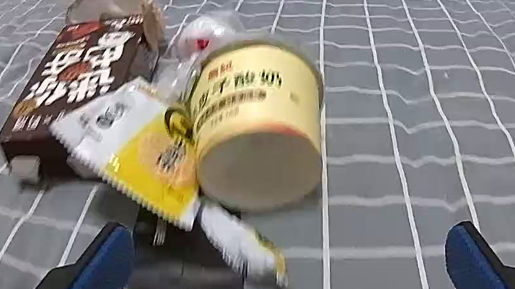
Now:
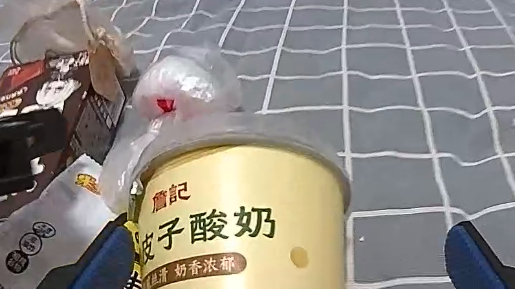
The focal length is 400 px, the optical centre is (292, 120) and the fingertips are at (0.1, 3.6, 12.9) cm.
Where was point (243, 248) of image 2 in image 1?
[264, 88]
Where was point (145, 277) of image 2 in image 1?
[201, 116]
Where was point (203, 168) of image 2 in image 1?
[241, 55]
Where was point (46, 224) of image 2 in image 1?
[123, 104]
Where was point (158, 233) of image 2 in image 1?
[212, 90]
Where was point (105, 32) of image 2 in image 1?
[152, 1]
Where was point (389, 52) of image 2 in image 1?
[356, 31]
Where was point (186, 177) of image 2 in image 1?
[231, 59]
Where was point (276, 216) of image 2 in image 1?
[282, 76]
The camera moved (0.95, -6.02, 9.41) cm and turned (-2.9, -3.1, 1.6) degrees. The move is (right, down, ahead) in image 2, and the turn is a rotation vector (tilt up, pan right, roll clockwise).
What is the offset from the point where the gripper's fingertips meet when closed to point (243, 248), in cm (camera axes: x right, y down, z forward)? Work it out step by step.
Same point in image 1: (264, 88)
Lens distortion: small
Corrected for the turn = (264, 88) rotated by (2.9, 3.1, -1.6) degrees = (284, 68)
Disparity in y = 68 - 248 = -180 px
Pixels from centre = 68 - 120 = -52 px
Depth = (focal length × move down - pixels from centre × move ahead) / disparity = (400 × (-6.02) - (-52) × 9.41) / (-180) = (-2408 - (-489.32)) / (-180) = -1918.68 / (-180) = 10.7 cm
Right of the camera ≈ -1.4 cm
Down from the camera ≈ 3.6 cm
From the fingertips = (right, down, depth) - fingertips = (-1.4, 3.6, 10.7) - (0.1, 3.6, 12.9) = (-1.5, 0.0, -2.2) cm
Would closing now pinch that exact spot? yes
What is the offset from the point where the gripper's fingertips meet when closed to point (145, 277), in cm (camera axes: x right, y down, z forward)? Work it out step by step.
Same point in image 1: (201, 116)
Lens distortion: too large to triangulate
Depth ≈ 11.1 cm
Right of the camera ≈ -4.5 cm
Down from the camera ≈ 4.9 cm
From the fingertips = (right, down, depth) - fingertips = (-4.5, 4.9, 11.1) - (0.1, 3.6, 12.9) = (-4.6, 1.3, -1.8) cm
Would closing now pinch that exact spot? maybe
